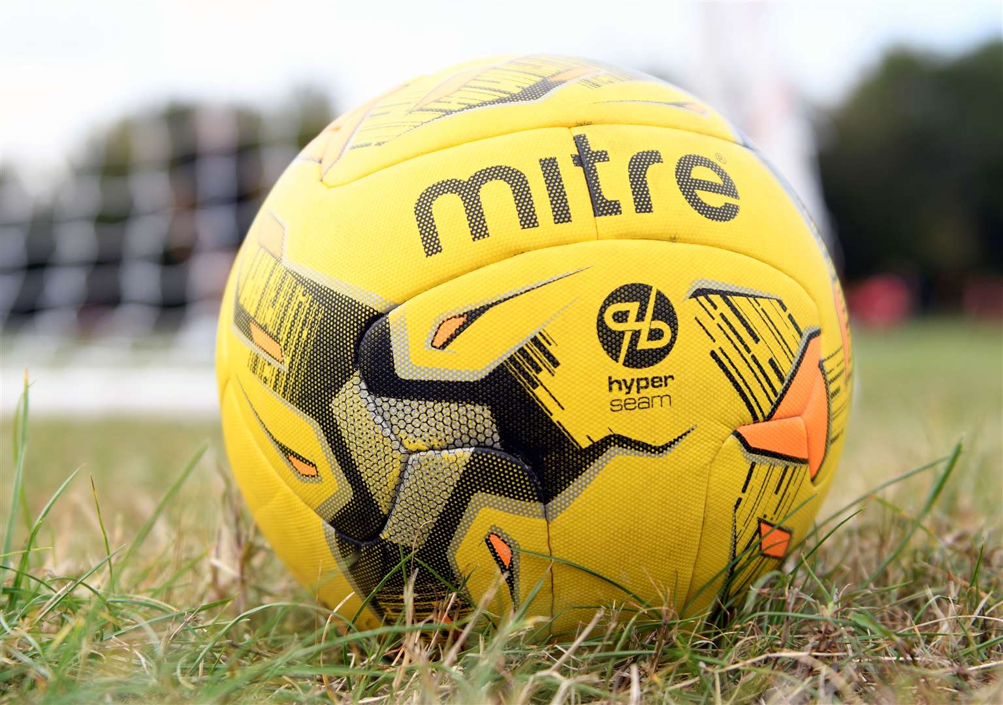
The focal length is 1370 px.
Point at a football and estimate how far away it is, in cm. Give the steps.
Position in the image: (533, 351)
Opposite edges: (217, 356), (849, 346)
Apparent size = √((849 - 217)² + (356 - 346)²) = 632 px
True size ≈ 22.0 cm
Distance = focal length × true size / apparent size = 1370 × 22.0 / 632 = 47.7 cm
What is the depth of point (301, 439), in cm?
48.4
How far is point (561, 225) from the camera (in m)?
0.47
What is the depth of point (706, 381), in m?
0.47
